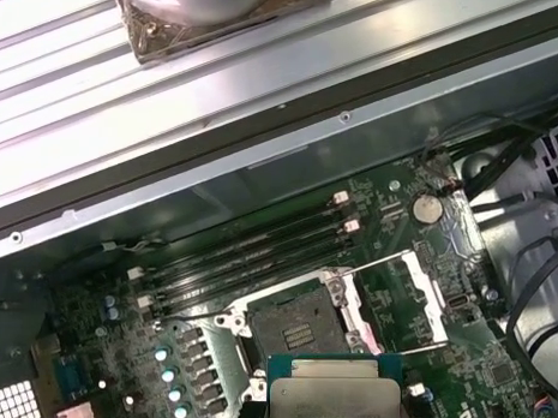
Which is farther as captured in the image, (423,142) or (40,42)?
(40,42)

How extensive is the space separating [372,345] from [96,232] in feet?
0.60

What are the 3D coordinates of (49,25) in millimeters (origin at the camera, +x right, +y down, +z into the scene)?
(-182, -145, 396)

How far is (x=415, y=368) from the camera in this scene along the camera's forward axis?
0.31m

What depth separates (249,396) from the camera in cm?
32.1

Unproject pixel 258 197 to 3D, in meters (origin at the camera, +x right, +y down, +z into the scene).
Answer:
(-0.013, -0.007, 0.307)

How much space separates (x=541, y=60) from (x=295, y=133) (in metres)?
0.10

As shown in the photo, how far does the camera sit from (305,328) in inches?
12.59

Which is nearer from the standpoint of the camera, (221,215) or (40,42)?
(221,215)

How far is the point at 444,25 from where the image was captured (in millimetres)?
367

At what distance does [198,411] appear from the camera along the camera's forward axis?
1.049ft

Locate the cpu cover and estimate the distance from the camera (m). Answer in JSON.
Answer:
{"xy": [407, 296], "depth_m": 0.320}

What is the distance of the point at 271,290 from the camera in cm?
32.7

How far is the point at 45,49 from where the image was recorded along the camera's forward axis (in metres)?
0.39

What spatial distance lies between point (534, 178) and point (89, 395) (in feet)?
1.14

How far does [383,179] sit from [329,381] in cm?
20.5

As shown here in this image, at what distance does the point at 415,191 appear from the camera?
0.33 metres

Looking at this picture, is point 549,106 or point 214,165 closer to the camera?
point 214,165
